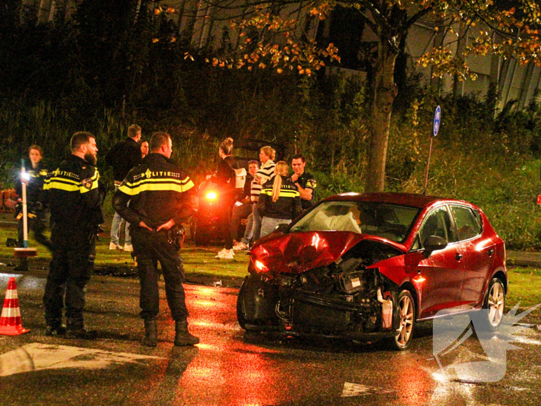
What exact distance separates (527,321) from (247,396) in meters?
5.87

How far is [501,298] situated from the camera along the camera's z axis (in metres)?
10.2

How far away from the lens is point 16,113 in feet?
75.7

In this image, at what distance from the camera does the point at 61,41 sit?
84.9 feet

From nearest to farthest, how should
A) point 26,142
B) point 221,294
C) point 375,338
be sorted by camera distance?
point 375,338 < point 221,294 < point 26,142

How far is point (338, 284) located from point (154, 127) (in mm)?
17308

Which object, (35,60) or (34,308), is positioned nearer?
(34,308)

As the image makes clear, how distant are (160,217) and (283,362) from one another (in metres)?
1.77

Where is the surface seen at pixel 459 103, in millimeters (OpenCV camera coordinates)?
(7802, -4122, 33618)

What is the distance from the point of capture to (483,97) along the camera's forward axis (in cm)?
3613

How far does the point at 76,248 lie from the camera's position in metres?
7.67

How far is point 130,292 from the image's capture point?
35.0 ft

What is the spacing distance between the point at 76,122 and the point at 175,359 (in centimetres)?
1767

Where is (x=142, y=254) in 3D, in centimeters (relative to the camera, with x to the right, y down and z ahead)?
(-121, 48, 768)

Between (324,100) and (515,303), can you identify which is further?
(324,100)

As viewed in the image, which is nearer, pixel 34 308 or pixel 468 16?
pixel 34 308

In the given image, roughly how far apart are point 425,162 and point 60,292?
20.0 metres

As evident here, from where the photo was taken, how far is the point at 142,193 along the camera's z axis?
25.2 feet

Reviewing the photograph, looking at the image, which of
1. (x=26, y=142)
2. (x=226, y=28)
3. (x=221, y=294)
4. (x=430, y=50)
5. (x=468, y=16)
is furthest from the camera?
(x=430, y=50)

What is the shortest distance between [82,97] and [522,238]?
13.2 meters

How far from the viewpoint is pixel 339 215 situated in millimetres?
9217

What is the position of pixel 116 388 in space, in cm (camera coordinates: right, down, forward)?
(-116, 139, 609)

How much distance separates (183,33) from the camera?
2682 centimetres
